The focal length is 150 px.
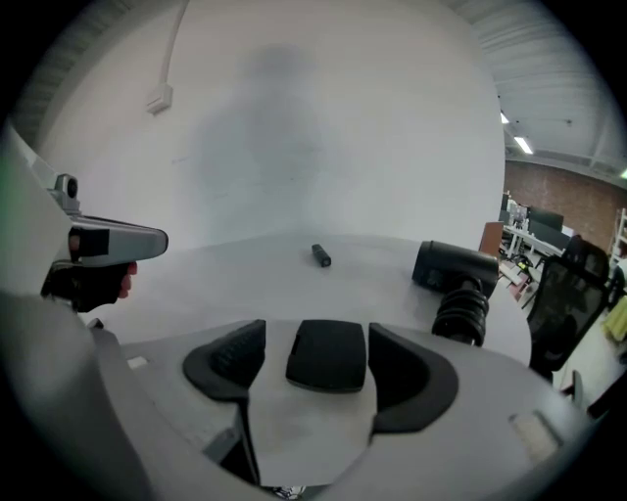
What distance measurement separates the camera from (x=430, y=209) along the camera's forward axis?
1.797ft

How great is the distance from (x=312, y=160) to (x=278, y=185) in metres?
0.13

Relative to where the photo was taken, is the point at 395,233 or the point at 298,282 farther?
the point at 395,233

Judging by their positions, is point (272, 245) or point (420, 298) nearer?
point (420, 298)

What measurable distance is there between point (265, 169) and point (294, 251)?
0.27 metres

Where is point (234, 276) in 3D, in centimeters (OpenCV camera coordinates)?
(-16.7, 5.4, 28.2)

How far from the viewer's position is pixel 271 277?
0.27 metres

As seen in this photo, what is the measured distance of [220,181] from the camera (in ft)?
1.29

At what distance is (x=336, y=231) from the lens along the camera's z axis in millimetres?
517

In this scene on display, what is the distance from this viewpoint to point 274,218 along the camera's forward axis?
46.8cm

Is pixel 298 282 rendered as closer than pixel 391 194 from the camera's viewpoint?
Yes

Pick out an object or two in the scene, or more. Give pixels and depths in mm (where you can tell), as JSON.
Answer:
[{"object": "dryer", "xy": [460, 275]}, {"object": "compact", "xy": [328, 355]}, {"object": "tube", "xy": [320, 254], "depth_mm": 296}]

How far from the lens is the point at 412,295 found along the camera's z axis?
194 mm

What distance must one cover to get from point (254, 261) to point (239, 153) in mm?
336

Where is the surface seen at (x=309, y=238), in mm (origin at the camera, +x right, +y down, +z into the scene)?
(-18, -39, 458)

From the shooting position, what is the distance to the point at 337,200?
477 mm

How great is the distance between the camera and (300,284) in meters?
0.25

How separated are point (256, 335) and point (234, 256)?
34.5 centimetres
